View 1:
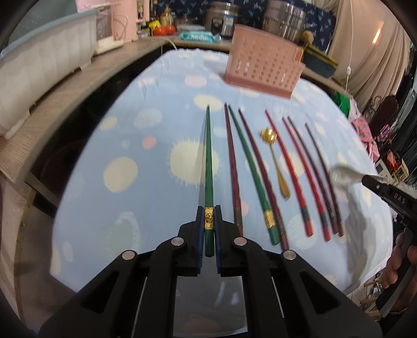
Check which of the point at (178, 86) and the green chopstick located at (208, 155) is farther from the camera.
The point at (178, 86).

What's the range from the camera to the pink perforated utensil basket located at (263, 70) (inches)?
11.8in.

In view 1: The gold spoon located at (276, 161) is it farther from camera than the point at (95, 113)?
No.

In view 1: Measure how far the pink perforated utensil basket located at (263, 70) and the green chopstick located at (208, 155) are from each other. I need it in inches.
10.6in.

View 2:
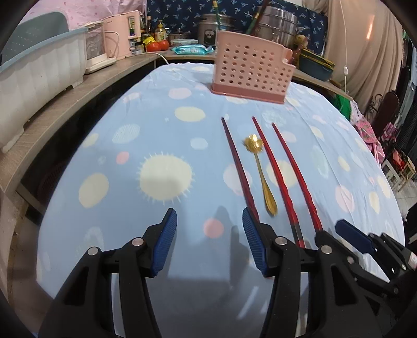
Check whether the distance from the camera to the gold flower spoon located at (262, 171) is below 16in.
Yes.

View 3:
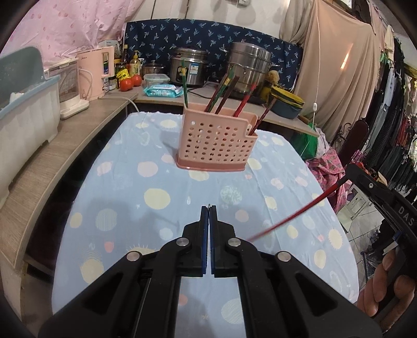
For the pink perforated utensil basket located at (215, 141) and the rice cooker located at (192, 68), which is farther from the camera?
The rice cooker.

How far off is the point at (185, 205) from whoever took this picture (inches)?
12.2in.

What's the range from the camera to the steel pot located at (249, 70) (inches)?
30.9in.

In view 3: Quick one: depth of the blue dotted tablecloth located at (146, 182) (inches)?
12.9in.

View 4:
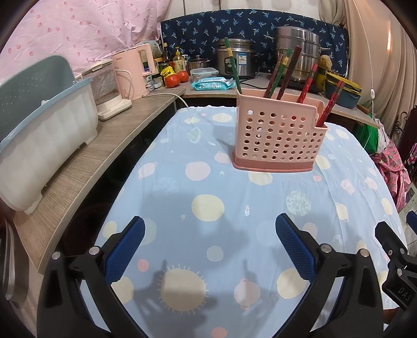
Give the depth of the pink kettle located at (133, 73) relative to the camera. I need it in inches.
21.2in.

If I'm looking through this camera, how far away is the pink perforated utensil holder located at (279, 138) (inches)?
10.4in.

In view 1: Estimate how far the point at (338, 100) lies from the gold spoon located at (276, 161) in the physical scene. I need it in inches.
41.2in.

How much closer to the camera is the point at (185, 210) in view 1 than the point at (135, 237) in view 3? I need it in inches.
3.0in.

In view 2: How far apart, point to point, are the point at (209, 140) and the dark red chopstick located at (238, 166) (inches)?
2.4in.

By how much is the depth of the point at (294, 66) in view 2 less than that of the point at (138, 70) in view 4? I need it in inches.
10.8in.

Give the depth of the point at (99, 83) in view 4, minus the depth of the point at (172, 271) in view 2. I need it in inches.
16.7in.

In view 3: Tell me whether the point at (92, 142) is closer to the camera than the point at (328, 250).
No.

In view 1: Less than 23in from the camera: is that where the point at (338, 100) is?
No.

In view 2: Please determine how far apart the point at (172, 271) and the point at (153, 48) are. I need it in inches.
38.8in.

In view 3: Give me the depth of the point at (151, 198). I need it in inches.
11.9in.

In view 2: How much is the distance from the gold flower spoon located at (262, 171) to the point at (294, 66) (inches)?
11.2in.

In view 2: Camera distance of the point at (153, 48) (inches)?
26.4in.

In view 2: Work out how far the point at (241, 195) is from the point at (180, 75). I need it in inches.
15.8in.

